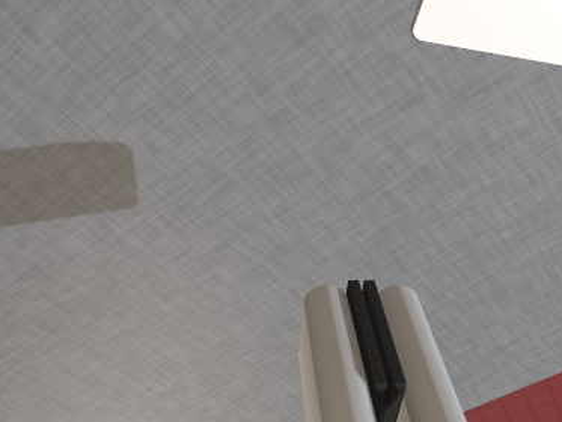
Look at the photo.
Operator: Is pixel <410, 62> or is pixel <154, 226> the farther one from the camera?
Robot: pixel <154, 226>
Operator: Estimate how far from the lens pixel <11, 273> is. Give it in centimetres.
Robot: 18.3
Operator: Tell me how far into the scene pixel <398, 250> sits, measured from the camera. Give it in centimetres.
Robot: 18.6
Operator: In this picture, how far from the camera is pixel <281, 290> in centimetres?
Robot: 19.4
Operator: How far away from the viewer does pixel <394, 216> sit in centimetres?
Robot: 17.7
Operator: Quick check: how far is pixel <410, 62> from pixel <11, 273> in centimetres?
Robot: 15.0
